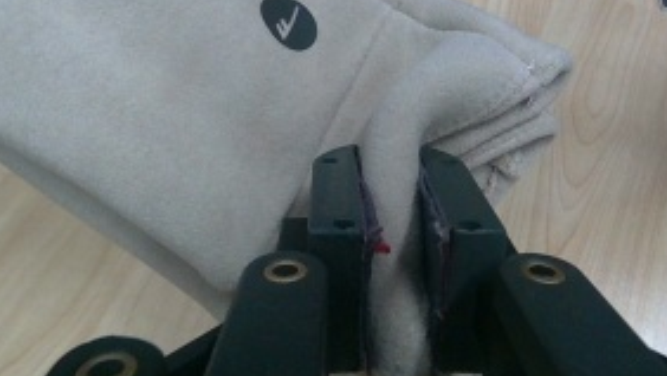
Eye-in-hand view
Question: Tell me how far it is between the fabric located at (x=403, y=247) and point (x=597, y=166). I need it in cm. Digits only.
Answer: 23.0

Question: distance camera point (x=91, y=79)
I need it in cm. Digits only.
Answer: 11.9

Question: Is the fabric located at (x=403, y=247) less than 4 centimetres away from where the picture was taken? (yes/no)
Answer: no

Question: Is it more than 8 centimetres from the camera to point (x=540, y=334)? (yes/no)
Answer: no

Question: How far into the scene is point (x=412, y=83), counting from the camera? I need it in cm. Digits only.
Answer: 11.7

Question: Distance of point (x=514, y=55) relative to point (x=91, y=79)? I need it in cm. Digits only.
Answer: 10.3

